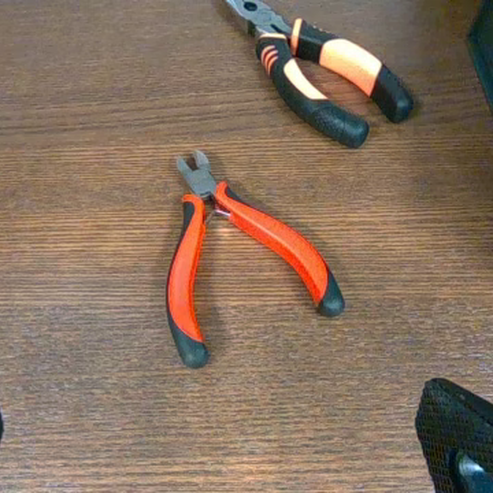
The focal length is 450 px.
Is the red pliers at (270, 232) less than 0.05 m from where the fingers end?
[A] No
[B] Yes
A

